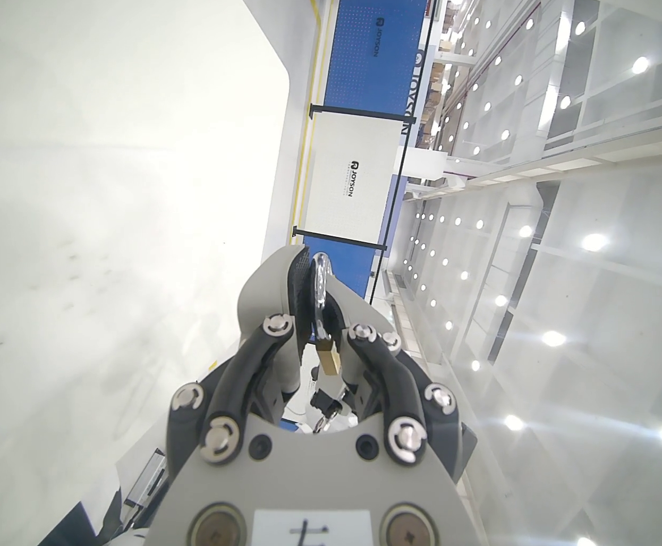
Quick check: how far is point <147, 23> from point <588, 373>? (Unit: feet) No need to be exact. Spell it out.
Thirty-one feet.
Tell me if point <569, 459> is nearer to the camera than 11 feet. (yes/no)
No.
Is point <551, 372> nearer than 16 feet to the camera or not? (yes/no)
No.
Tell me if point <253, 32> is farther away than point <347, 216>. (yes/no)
No.
